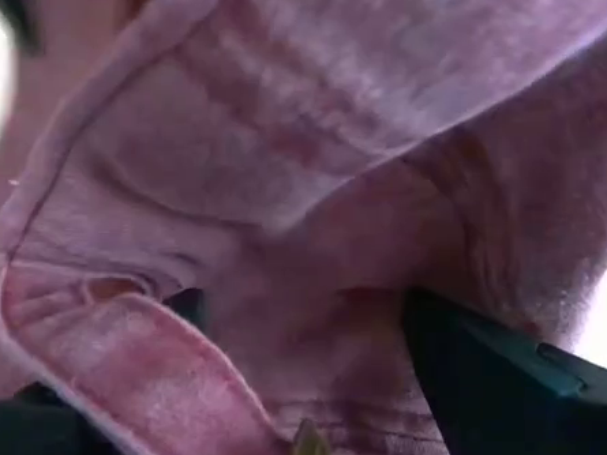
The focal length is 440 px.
Operator: what depth is the spot at pixel (280,326) at
[inches] A rough figure will do. Number only.
Robot: 4
Operator: what depth is the spot at pixel (147,314) at
[inches] A rough figure will do. Number only.
Robot: 3
Operator: what depth is the spot at pixel (553,353) at
[inches] A rough figure will do. Number only.
Robot: 3
Operator: what depth is the spot at pixel (194,363) at
[inches] A rough figure will do. Number only.
Robot: 3
Operator: what depth is the spot at pixel (595,382) at
[inches] A rough figure will do. Number only.
Robot: 3
Operator: what depth is the spot at pixel (194,373) at
[inches] A rough figure will do. Number only.
Robot: 3
